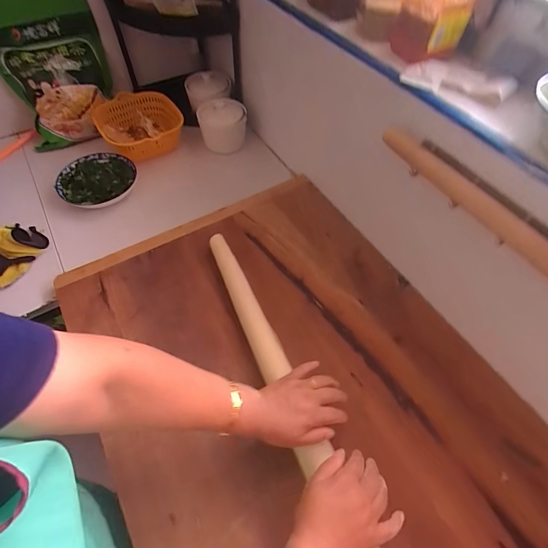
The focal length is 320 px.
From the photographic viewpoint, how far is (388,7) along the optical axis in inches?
20.48

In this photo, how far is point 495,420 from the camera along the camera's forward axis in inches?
19.51

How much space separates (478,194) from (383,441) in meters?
0.38

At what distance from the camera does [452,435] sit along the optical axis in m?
0.49

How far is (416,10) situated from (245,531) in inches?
29.79

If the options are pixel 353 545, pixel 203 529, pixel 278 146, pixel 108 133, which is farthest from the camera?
pixel 278 146

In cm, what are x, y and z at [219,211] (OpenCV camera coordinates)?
(-12.0, -13.6, 70.7)

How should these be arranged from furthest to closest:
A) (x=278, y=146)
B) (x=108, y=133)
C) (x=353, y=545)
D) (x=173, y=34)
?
1. (x=278, y=146)
2. (x=108, y=133)
3. (x=173, y=34)
4. (x=353, y=545)

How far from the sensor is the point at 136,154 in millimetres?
816

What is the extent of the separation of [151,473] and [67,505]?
0.26 meters

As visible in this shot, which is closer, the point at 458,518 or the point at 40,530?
the point at 40,530

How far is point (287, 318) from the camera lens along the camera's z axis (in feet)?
1.98

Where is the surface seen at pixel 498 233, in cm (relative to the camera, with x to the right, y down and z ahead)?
(29.4, -5.3, 42.2)

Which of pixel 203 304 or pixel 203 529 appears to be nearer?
pixel 203 529

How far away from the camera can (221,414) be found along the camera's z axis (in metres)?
0.37

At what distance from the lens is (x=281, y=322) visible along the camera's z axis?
601mm

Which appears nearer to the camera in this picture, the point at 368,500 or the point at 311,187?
the point at 368,500

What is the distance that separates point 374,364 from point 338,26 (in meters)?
0.63

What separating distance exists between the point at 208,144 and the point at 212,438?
2.371ft

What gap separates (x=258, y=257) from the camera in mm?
655

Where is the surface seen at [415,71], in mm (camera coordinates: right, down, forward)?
(204, -292, 466)

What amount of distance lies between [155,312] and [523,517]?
24.90 inches

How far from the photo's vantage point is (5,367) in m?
0.21
